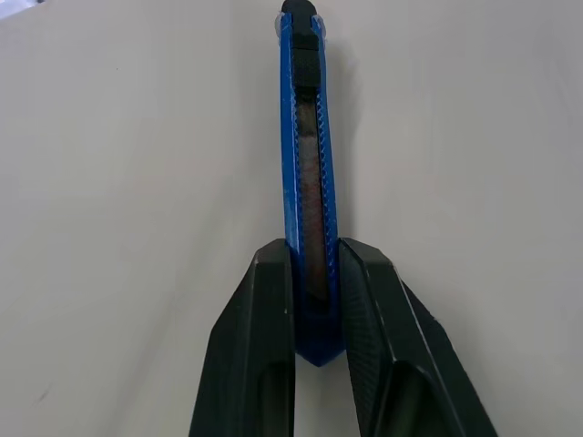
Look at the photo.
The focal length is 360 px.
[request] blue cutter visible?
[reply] Yep.
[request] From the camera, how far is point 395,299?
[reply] Approx. 6.7 centimeters.
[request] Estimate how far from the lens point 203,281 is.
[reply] Approx. 10.7 centimeters.
